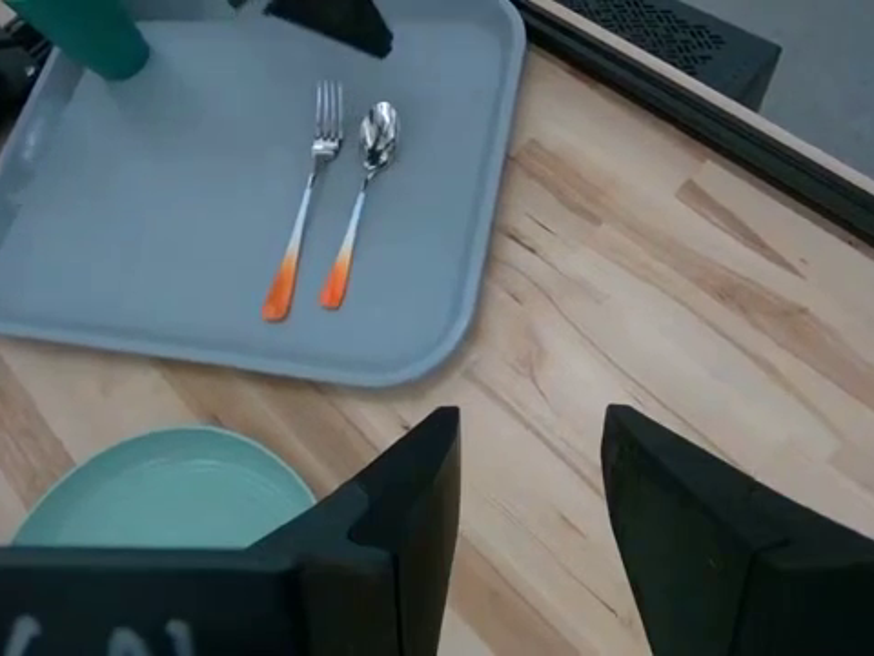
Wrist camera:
Looking through the wrist camera, the vertical separation between the gripper's forward line and the spoon at column 379, row 126 is 4 centimetres up.
In this image, the spoon at column 379, row 126 sits on the gripper's left.
The depth of the spoon at column 379, row 126 is 49 centimetres.
